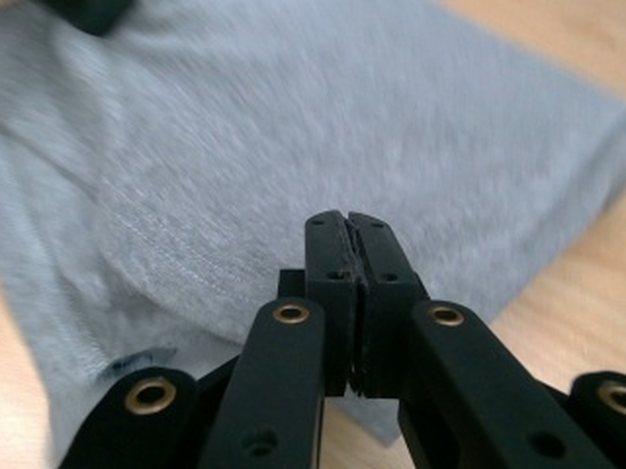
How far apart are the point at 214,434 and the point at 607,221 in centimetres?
21.4

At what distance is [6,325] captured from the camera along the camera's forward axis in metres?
0.14

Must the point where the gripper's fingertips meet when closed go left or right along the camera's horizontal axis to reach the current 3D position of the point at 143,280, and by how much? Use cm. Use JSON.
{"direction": "left", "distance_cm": 6.2}

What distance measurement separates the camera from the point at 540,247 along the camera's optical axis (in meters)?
0.18

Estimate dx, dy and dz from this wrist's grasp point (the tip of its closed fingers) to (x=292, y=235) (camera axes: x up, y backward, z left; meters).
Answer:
(0.006, -0.052, 0.016)

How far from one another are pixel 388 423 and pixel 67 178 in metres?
0.15

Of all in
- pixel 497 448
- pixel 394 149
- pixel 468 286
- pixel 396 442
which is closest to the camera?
pixel 497 448

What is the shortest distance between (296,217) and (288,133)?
0.04m

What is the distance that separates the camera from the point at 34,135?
0.554ft

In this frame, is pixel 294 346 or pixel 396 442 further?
pixel 396 442

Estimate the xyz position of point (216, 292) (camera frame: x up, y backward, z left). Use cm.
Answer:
(-1.9, -14.3, 3.3)

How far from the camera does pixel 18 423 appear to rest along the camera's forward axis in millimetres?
128

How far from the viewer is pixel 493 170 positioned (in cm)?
18.2

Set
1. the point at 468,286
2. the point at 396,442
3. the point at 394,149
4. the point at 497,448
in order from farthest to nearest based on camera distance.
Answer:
the point at 394,149 > the point at 468,286 > the point at 396,442 > the point at 497,448

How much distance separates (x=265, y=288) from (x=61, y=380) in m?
0.07

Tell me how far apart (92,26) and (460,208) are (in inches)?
6.70

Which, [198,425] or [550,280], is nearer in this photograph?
[198,425]

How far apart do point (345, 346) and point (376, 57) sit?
16.7cm

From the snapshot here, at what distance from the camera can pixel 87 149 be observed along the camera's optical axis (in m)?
0.17

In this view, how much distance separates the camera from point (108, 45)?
0.598ft

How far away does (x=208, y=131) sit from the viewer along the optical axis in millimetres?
178

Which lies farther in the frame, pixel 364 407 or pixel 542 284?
pixel 542 284

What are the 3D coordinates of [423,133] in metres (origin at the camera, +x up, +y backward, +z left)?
(0.045, -0.189, -0.049)

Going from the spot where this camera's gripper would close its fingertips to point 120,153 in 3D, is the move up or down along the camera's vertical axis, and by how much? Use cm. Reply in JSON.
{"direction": "up", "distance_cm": 3.8}

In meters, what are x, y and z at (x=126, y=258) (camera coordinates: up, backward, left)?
(-0.008, -0.139, 0.062)

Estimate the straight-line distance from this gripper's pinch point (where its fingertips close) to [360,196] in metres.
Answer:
0.07

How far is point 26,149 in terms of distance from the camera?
17.0 centimetres
